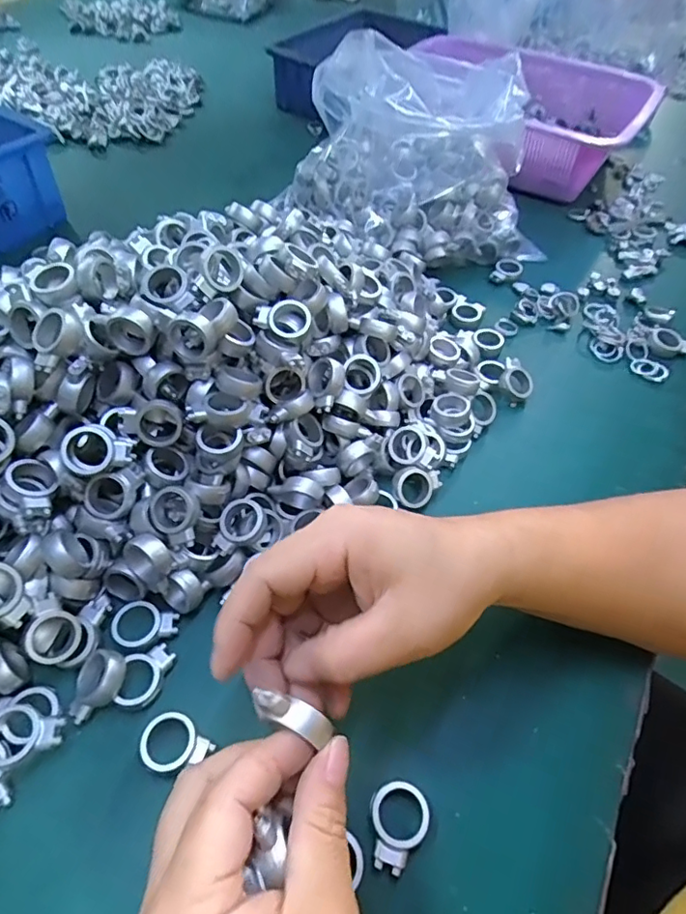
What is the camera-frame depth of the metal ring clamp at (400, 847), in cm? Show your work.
Opposite edges: (394, 780), (400, 876)
Physical size parallel to the image plane ≈ 4.3 cm
Size in the image = sqrt((400 - 394)^2 + (876 - 780)^2) = 96 px
Focal length ≈ 540 px
Depth = focal length * physical size / size in the image = 540 * 4.3 / 96 = 24.2 cm
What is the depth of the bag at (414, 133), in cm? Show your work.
Opposite edges: (297, 166), (519, 166)
Physical size parallel to the image plane ≈ 20.1 cm
Size in the image = 519 - 297 = 222 px
Depth = focal length * physical size / size in the image = 540 * 20.1 / 222 = 48.9 cm
